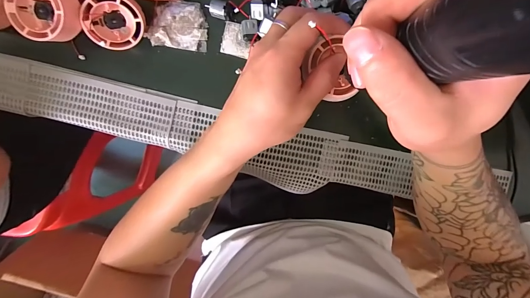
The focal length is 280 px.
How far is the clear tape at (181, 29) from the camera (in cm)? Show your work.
Edges: (148, 28), (208, 28)
True size ≈ 6.8 cm
Apparent size = 208 - 148 = 60 px
Distance from the camera = focal length × true size / apparent size = 280 × 6.8 / 60 = 31.7 cm
